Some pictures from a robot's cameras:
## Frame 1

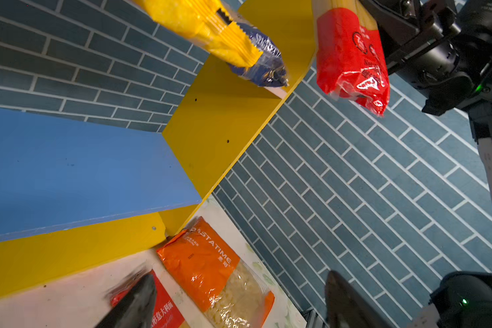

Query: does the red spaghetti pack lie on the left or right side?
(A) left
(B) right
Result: (B)
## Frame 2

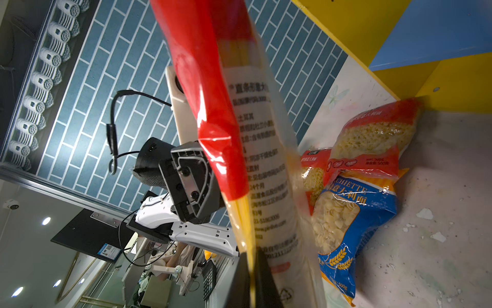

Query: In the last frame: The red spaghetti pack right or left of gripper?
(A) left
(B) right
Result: (B)
